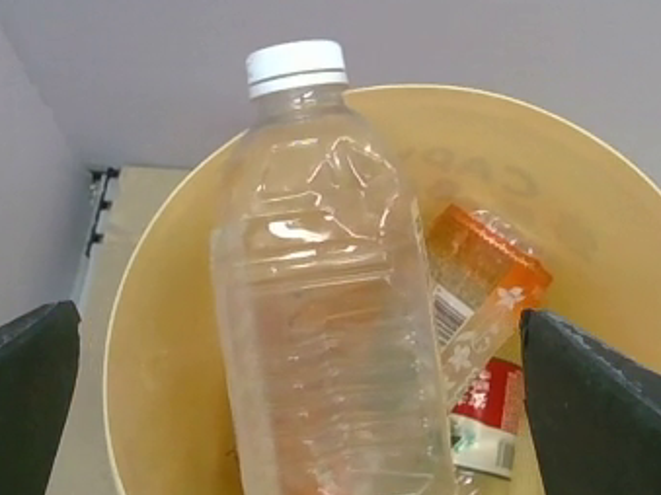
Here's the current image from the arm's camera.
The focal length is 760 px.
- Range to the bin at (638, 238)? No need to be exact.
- 32 centimeters
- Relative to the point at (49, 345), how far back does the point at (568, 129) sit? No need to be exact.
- 19 centimeters
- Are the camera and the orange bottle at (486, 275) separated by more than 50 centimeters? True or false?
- false
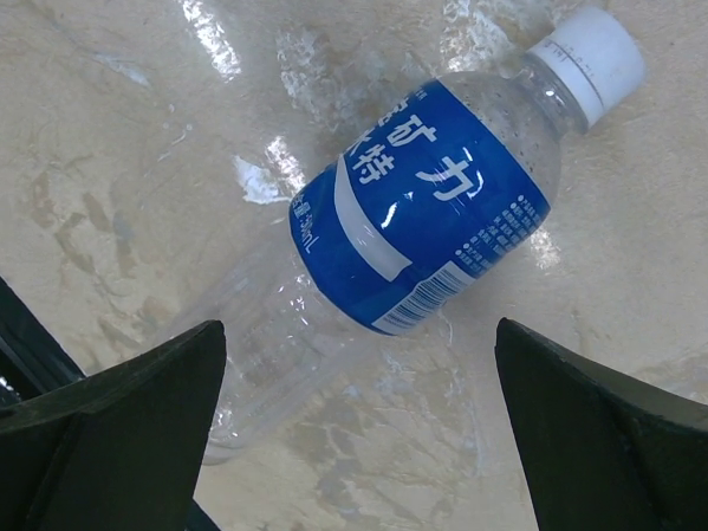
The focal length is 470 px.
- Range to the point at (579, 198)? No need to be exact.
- 19 centimeters
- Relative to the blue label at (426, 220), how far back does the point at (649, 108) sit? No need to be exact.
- 4 centimeters
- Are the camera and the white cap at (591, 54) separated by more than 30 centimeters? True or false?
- false
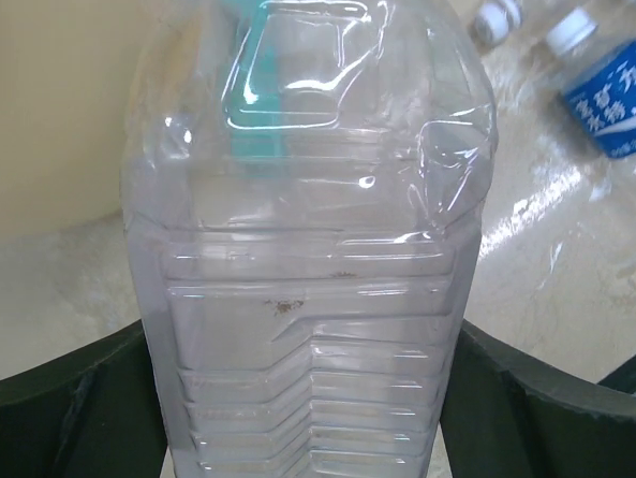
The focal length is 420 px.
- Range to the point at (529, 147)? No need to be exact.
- 36 centimeters
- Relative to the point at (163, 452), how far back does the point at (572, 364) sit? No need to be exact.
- 25 centimeters
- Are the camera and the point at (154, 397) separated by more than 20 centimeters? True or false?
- false
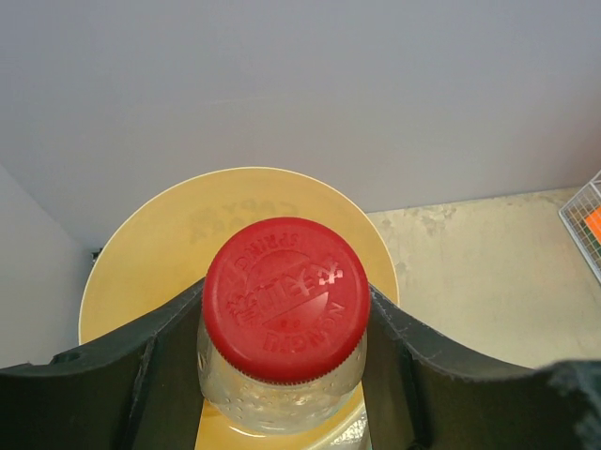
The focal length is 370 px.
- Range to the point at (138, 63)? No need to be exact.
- 35 centimeters
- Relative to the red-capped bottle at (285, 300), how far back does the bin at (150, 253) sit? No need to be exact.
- 24 centimeters
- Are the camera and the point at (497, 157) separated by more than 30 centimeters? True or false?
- true
